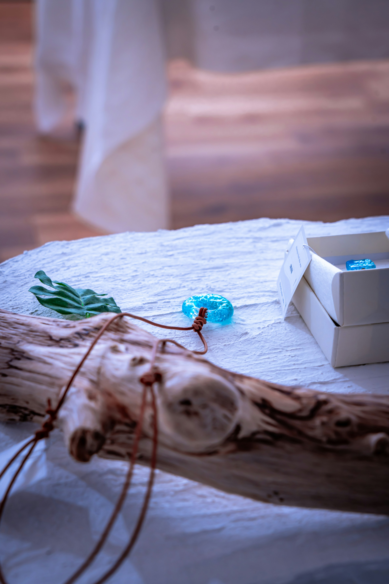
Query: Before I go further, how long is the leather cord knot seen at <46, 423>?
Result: Around 0.7 inches
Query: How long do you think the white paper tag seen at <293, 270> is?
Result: Around 2.1 inches
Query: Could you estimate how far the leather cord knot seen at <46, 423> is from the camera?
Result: Around 13.2 inches
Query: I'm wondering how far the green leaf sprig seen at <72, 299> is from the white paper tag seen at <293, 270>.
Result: Around 4.9 inches
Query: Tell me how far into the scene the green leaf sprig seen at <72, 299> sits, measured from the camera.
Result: Around 16.8 inches
